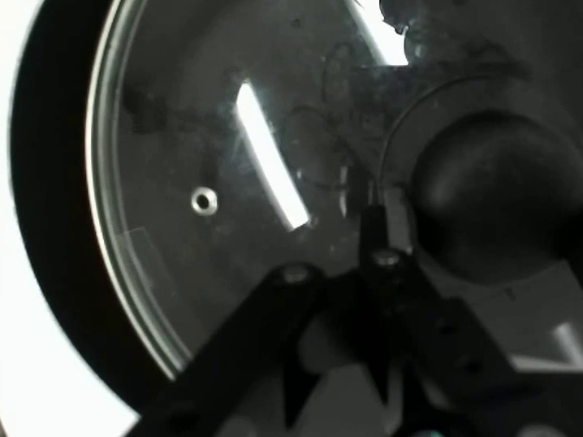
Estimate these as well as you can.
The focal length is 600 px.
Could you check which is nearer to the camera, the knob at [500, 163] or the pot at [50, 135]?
the knob

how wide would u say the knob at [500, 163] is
4cm

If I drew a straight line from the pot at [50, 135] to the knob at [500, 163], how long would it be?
16cm

